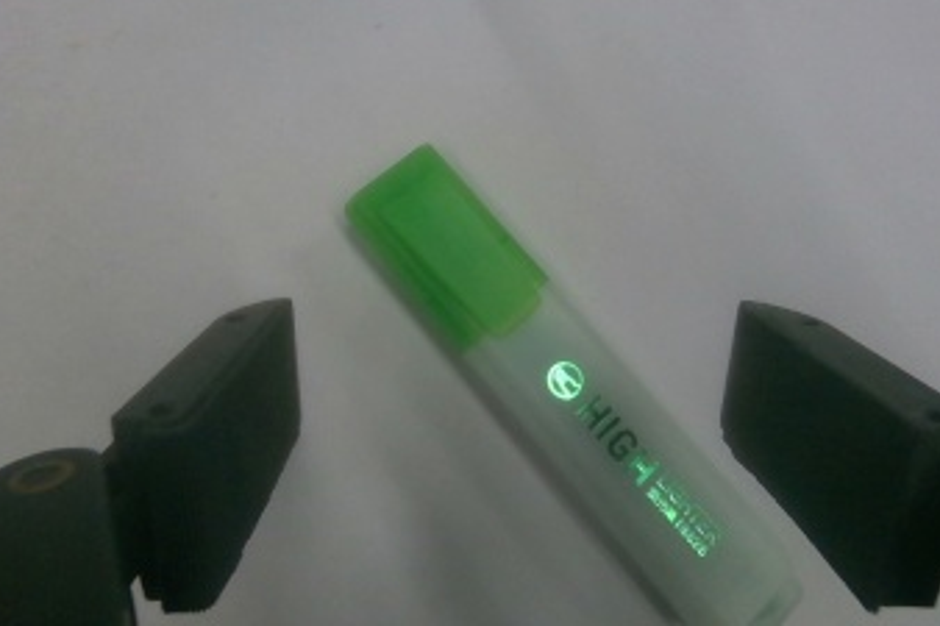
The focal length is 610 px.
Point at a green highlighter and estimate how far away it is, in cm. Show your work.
Position in the image: (571, 404)
Endpoints: (522, 448), (621, 362)
Apparent size = sqrt((621 - 522)^2 + (448 - 362)^2) = 131 px
Actual size ≈ 2.8 cm
Depth = focal length * actual size / apparent size = 610 * 2.8 / 131 = 13.0 cm
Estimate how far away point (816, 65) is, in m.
0.159
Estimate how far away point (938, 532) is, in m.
0.063
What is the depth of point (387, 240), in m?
0.125
